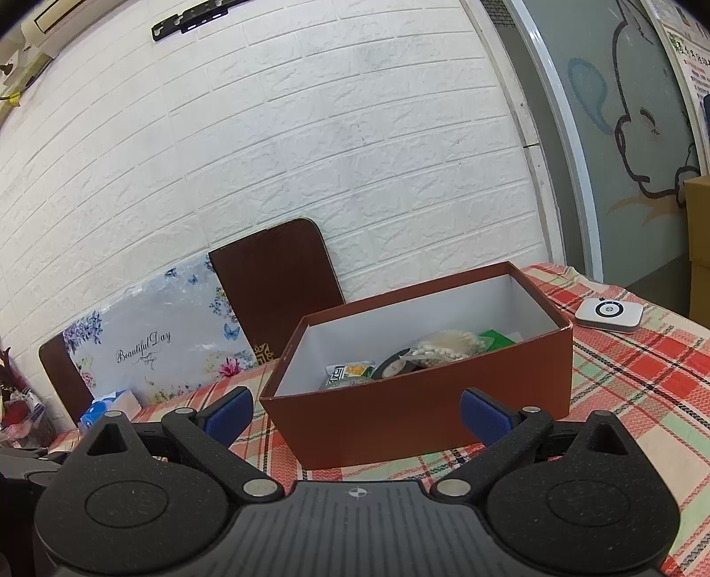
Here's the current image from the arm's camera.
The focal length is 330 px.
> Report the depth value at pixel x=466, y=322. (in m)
0.42 m
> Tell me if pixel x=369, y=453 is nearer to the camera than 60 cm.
Yep
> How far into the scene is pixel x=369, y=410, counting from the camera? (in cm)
27 cm
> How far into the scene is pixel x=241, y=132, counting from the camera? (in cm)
54 cm
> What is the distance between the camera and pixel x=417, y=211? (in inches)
25 in
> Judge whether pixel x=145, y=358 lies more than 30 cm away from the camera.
Yep
